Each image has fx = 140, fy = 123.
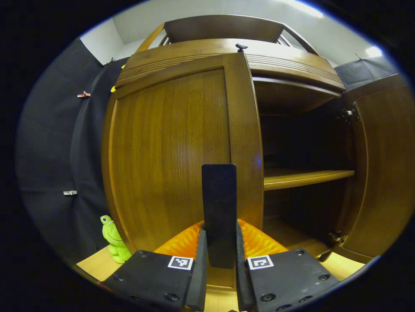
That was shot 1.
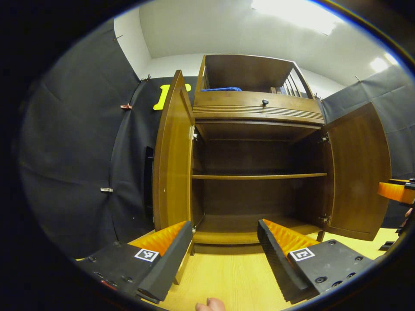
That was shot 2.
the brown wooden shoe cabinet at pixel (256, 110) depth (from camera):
19.1 in
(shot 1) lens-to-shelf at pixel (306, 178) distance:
8.3 in
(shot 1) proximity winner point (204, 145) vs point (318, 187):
point (204, 145)
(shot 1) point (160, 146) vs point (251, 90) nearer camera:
point (251, 90)
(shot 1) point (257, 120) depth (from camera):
6.3 in
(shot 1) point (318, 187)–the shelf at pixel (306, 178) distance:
8.7 in
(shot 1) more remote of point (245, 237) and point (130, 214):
point (130, 214)
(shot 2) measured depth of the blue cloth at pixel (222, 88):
22.7 in
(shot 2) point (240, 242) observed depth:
16.4 in
